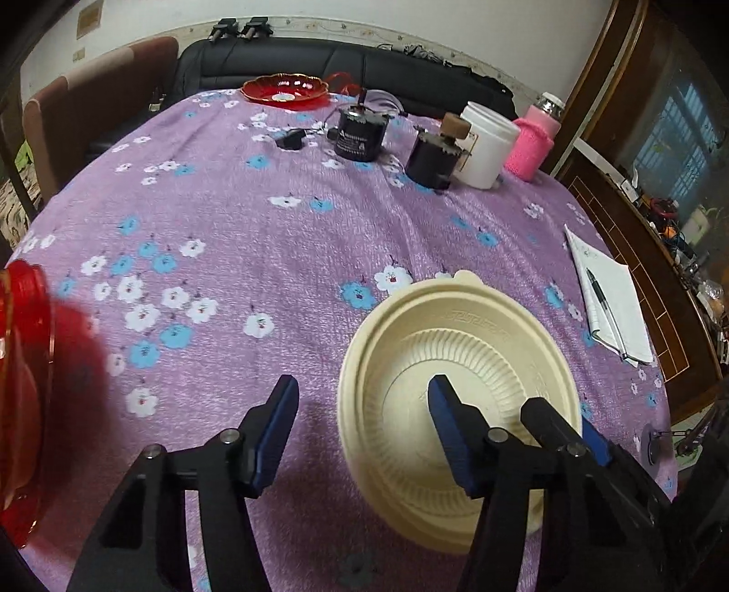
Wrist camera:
pixel (x=234, y=422) distance from viewpoint: 12.9 centimeters
pixel (x=215, y=508) observed depth: 4.7 centimeters
pixel (x=446, y=222) distance from viewpoint: 26.6 centimeters
pixel (x=446, y=222) to pixel (x=215, y=508) straight line: 28.3 centimeters
pixel (x=505, y=354) range from camera: 17.1 centimeters
dist pixel (x=339, y=324) to pixel (x=234, y=422): 8.8 centimeters
